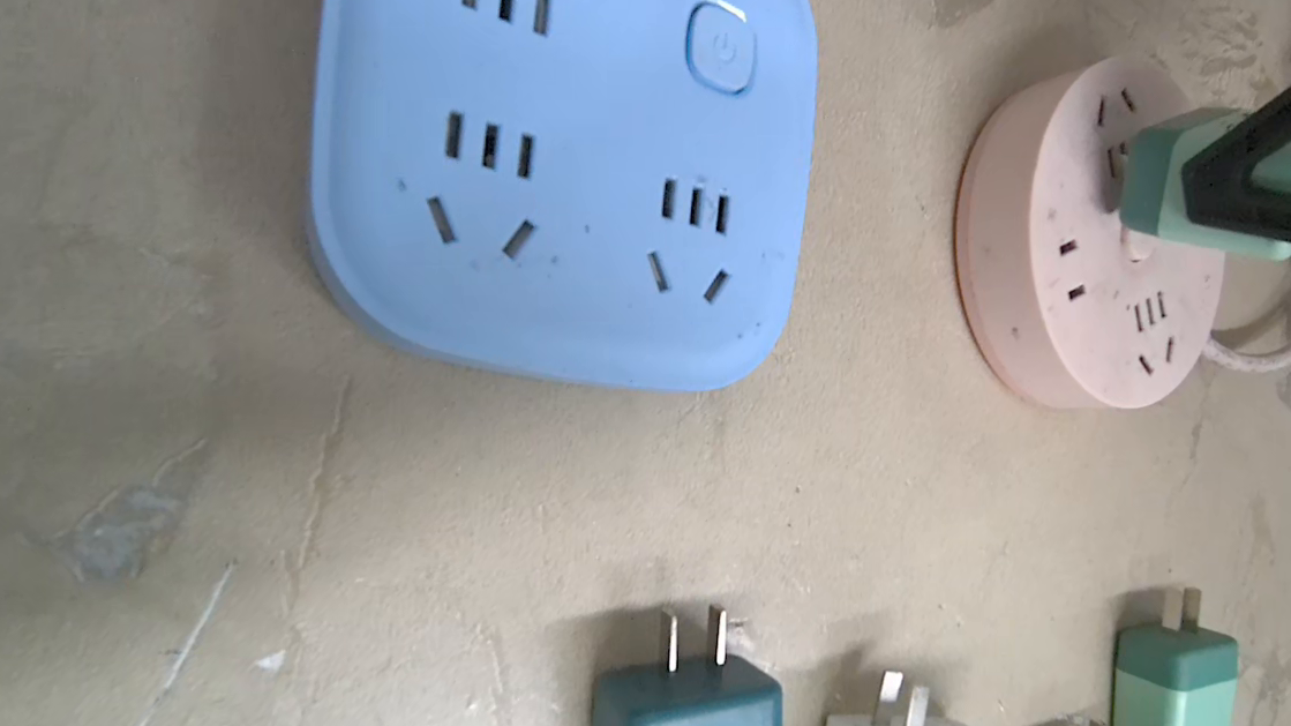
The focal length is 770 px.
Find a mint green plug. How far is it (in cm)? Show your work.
Position in the image: (1175, 659)
Edges: (1115, 680), (1236, 689)
Apparent size = sqrt((1236 - 1115)**2 + (689 - 680)**2) = 121 px
True size ~ 4.6 cm
Depth = focal length * true size / apparent size = 770 * 4.6 / 121 = 29.3 cm
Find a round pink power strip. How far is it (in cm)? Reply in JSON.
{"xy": [1089, 304], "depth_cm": 23.3}
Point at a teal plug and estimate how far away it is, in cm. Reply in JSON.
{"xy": [690, 723], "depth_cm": 17.5}
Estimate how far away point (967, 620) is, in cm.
24.9
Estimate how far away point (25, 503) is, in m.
0.129
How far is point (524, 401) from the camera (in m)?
0.167
